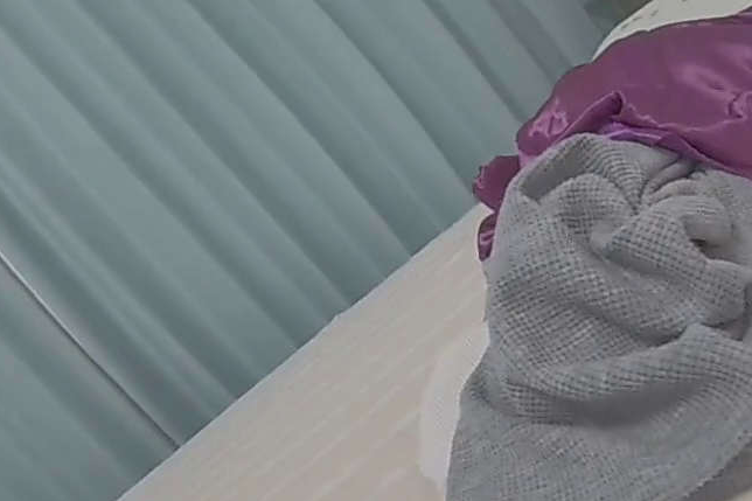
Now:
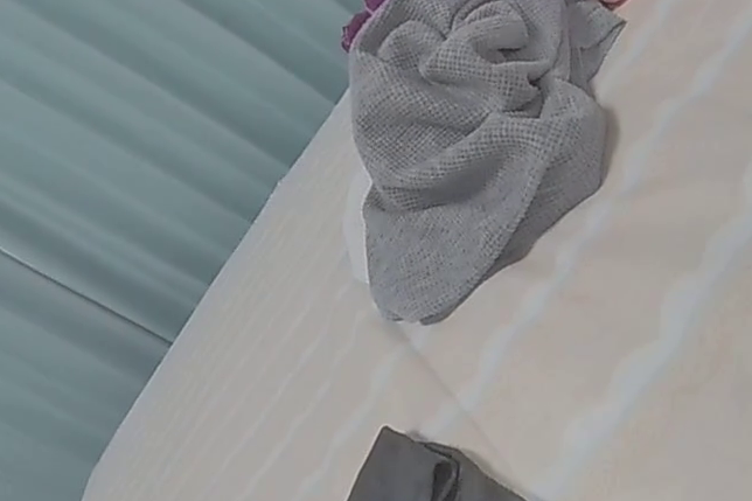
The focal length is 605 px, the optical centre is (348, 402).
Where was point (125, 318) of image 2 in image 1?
[137, 406]
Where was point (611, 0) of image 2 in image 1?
out of view
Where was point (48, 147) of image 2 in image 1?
[117, 212]
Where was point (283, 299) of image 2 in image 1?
[314, 454]
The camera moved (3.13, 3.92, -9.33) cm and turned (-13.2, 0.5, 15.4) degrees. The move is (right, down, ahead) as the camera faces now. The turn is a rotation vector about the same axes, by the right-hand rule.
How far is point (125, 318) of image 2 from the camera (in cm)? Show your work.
In image 1: (137, 406)
Lens distortion: too large to triangulate
Estimated depth ≈ 159.3 cm
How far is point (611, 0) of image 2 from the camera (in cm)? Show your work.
In image 1: out of view, so can't triangulate
Estimated depth ≈ 32.7 cm
